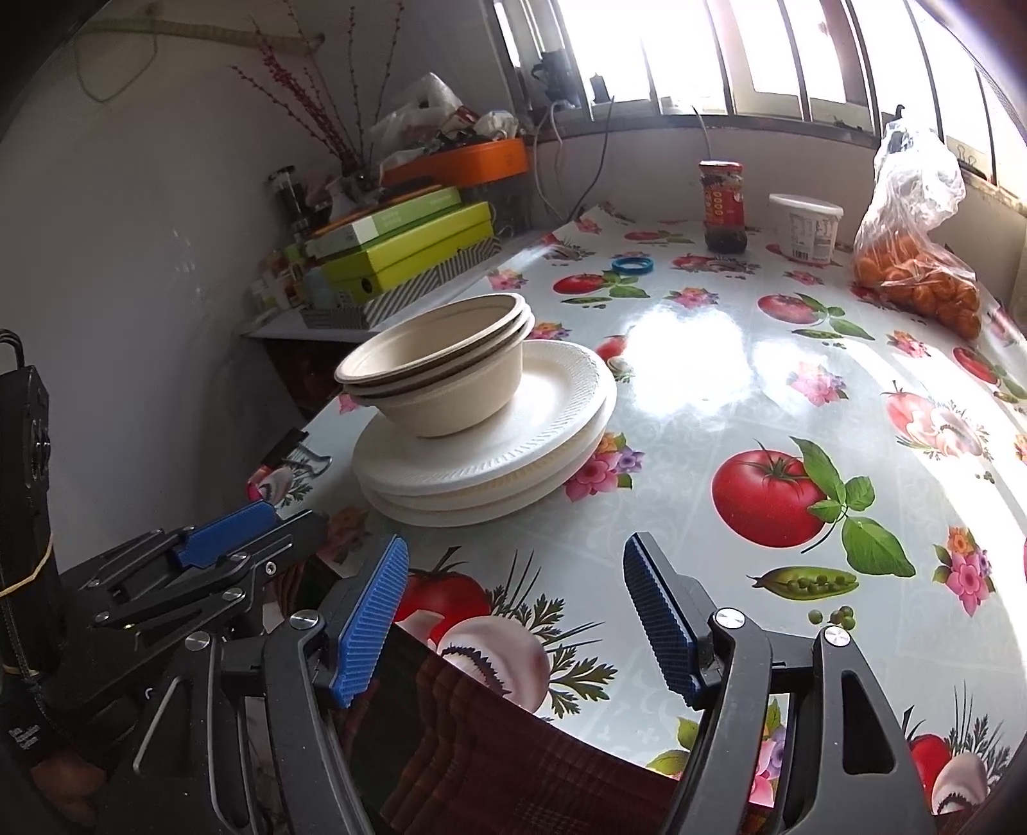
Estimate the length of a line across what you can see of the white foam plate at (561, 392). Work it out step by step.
True span: about 16.5 cm
Edges: (363, 484), (604, 365)
Span in the image = sqrt((604 - 363)^2 + (484 - 365)^2) = 269 px
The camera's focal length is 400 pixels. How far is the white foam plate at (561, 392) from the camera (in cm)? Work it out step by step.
Depth = focal length * true span / span in the image = 400 * 16.5 / 269 = 24.5 cm
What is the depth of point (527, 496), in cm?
19.8
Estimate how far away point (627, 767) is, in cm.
10.2
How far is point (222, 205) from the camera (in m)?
0.70
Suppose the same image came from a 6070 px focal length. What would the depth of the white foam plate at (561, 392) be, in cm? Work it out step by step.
Depth = focal length * true span / span in the image = 6070 * 16.5 / 269 = 372.3 cm
